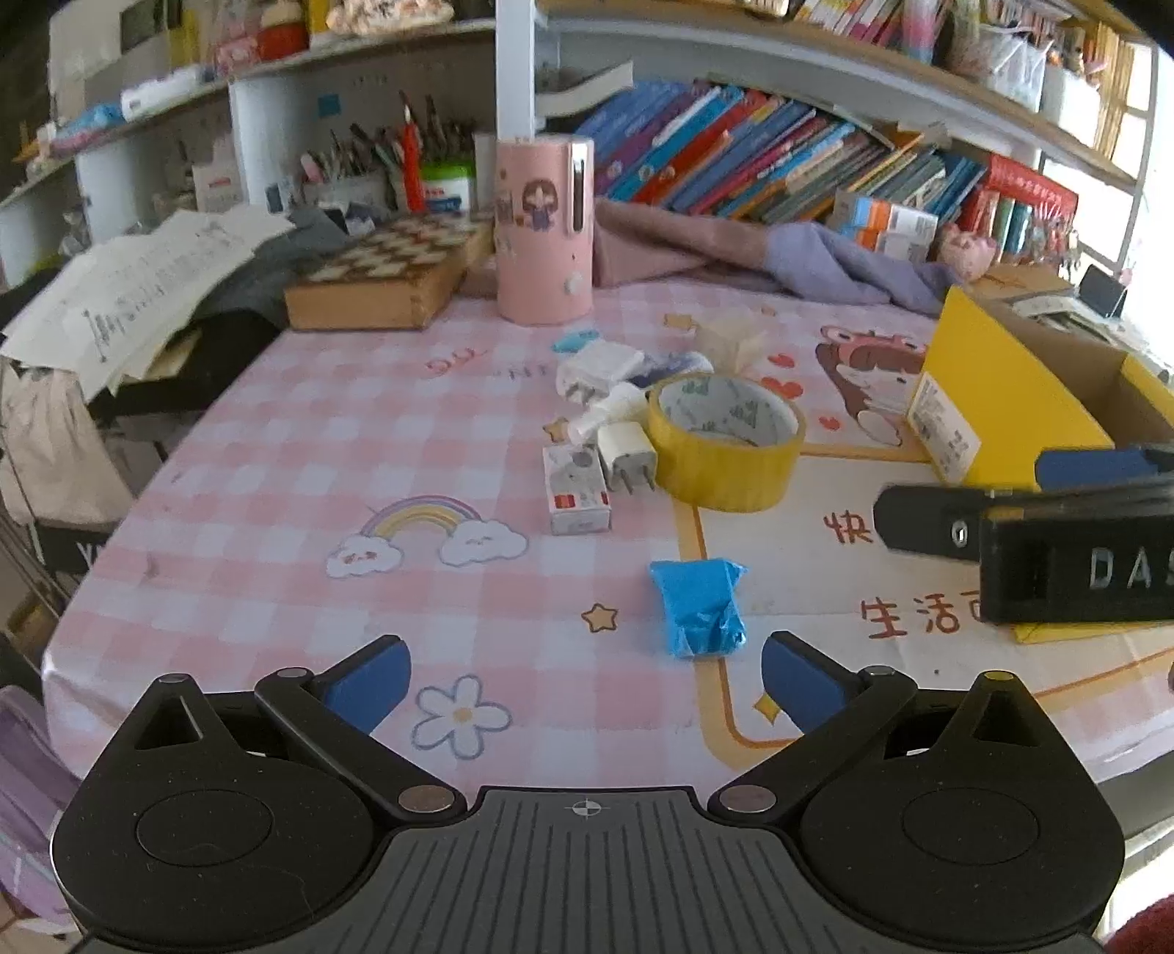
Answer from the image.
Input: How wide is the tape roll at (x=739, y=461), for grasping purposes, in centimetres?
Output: Maybe 8.5 cm.
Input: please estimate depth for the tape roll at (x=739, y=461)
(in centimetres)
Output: The camera is 28.2 cm from the tape roll at (x=739, y=461).
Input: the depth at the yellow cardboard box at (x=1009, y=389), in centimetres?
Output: About 25.0 cm from the camera.
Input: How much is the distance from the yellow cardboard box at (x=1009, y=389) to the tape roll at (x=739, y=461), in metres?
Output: Just about 0.178 m.
